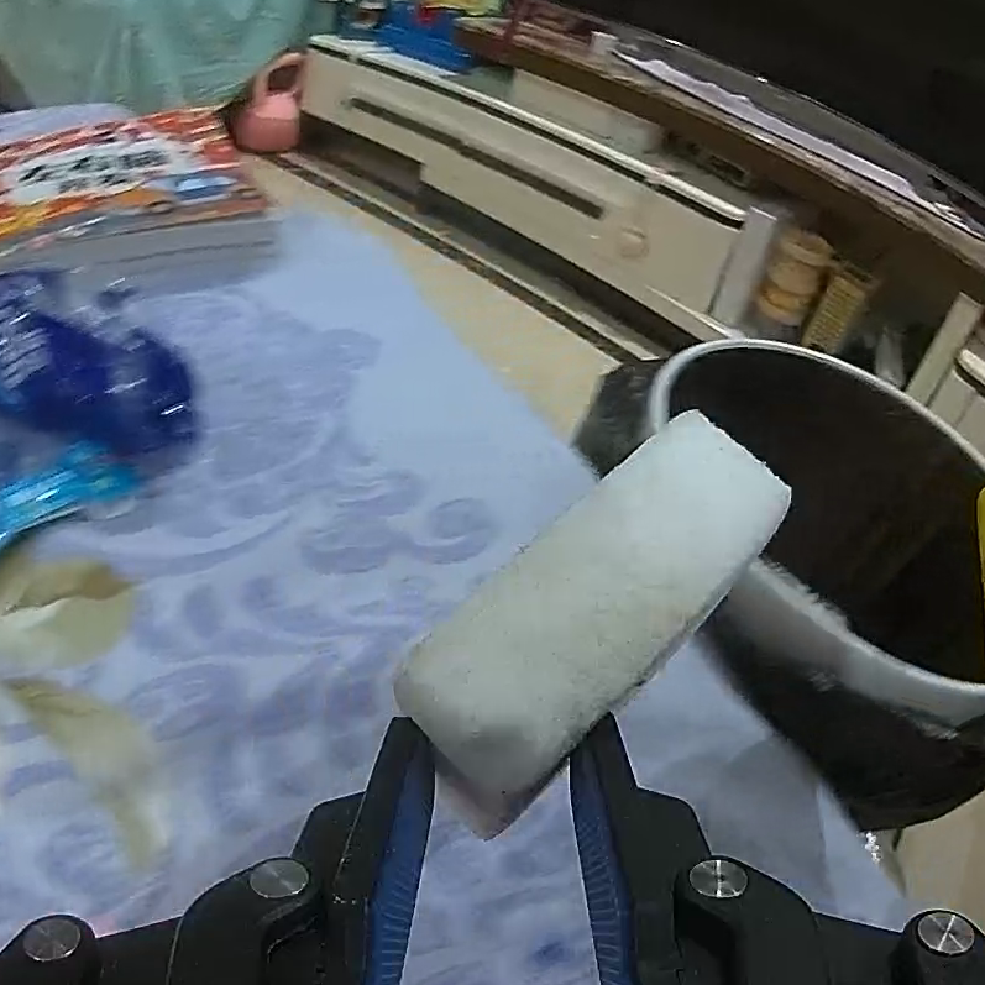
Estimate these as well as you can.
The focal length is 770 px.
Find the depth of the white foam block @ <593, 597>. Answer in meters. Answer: 0.114 m
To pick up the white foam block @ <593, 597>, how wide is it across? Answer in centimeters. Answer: 2.8 cm
